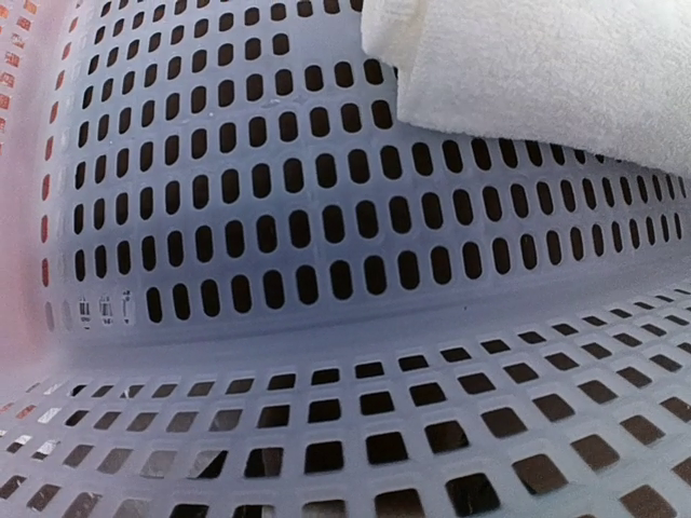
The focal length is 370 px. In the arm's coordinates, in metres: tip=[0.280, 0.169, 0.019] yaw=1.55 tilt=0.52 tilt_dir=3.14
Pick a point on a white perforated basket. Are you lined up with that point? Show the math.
White perforated basket: at (315, 307)
Spot straight below the gripper: (356, 452)
Gap right in the picture ≈ -0.016 m
Gap up in the picture ≈ 0.041 m
Picture right, in the arm's axes = (cos(yaw), sin(yaw)) = (cos(1.55), sin(1.55)) = (0.021, 1.000)
Picture up, in the arm's axes = (-sin(yaw), cos(yaw)) = (-1.000, 0.021)
Move = gap right · picture right + gap up · picture up = -0.016 · (0.021, 1.000) + 0.041 · (-1.000, 0.021) = (-0.041, -0.015) m
New position = tip + move = (0.280, 0.169) + (-0.041, -0.015) = (0.239, 0.154) m
Distance to move = √((-0.041)² + (-0.015)²) = 0.044 m
Lined up (within 0.02 m)? 0.044 ≥ 0.02, so no
